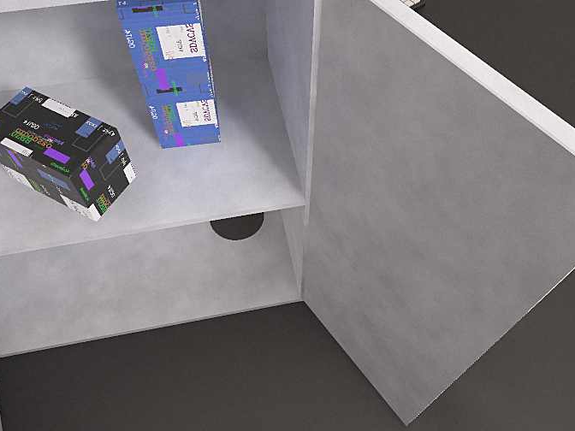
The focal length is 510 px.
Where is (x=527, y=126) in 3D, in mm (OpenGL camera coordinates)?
(120, 44, -254)

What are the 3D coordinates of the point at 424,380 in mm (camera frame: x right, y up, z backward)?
(146, -176, -543)

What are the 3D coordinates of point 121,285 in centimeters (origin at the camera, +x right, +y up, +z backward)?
(-25.2, -10.6, -78.5)

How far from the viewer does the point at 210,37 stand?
2.046 ft

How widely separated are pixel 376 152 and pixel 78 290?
575 mm

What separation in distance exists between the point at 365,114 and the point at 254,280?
466 mm

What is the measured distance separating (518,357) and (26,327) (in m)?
0.713

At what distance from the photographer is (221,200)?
0.546 m

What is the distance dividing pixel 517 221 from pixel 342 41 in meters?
0.163

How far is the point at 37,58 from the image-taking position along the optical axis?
1.979ft

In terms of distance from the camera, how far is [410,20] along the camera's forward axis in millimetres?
290

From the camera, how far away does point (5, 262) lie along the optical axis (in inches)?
31.76

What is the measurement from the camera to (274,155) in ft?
1.898

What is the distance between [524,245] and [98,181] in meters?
0.389

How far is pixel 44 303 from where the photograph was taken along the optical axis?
2.527 ft

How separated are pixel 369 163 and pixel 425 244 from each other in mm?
76

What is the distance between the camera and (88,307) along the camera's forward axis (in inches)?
30.17

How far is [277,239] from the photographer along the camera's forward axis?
0.826 meters
